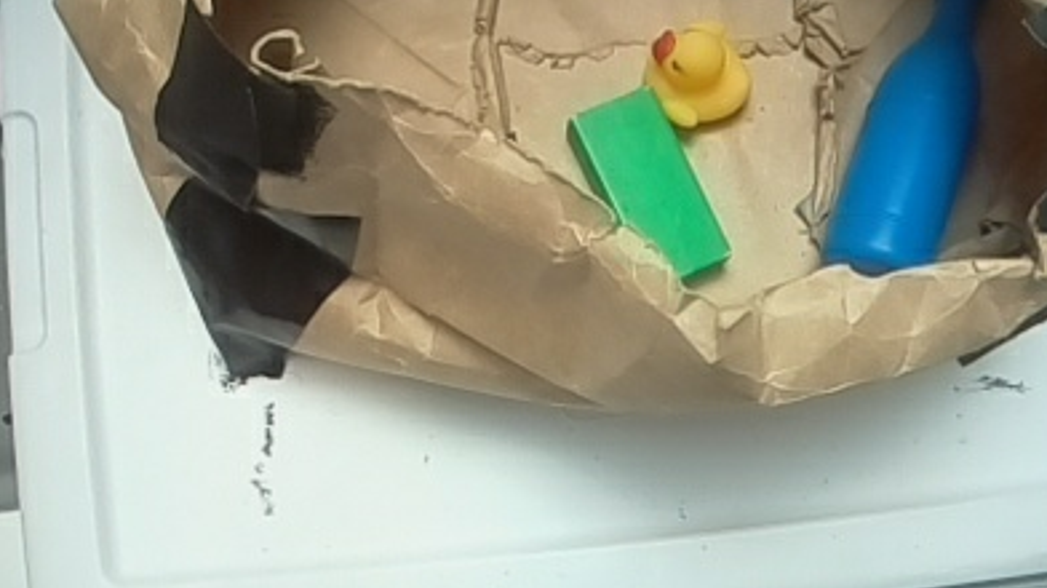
> Please determine how far apart the blue bottle at pixel (920, 129) and the green block at pixel (629, 151) are.
8.7cm
> Does the yellow duck stretch wider than 4cm?
No
> what is distance of the blue bottle to the camera
25.8cm
